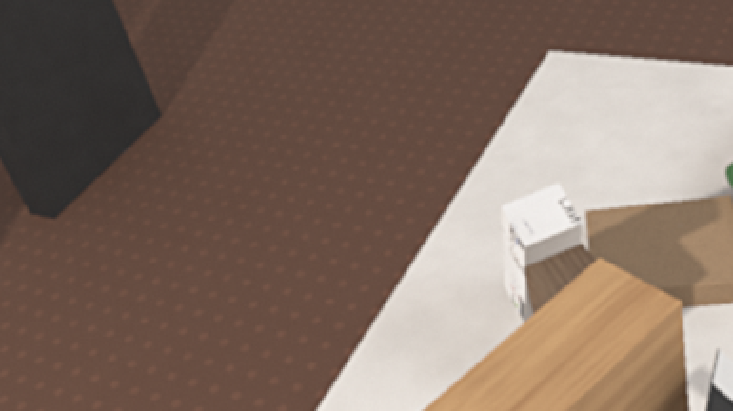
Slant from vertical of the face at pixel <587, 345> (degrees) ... 90
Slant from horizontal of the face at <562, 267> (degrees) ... 0
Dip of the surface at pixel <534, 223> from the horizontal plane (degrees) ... 18
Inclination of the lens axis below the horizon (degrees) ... 38
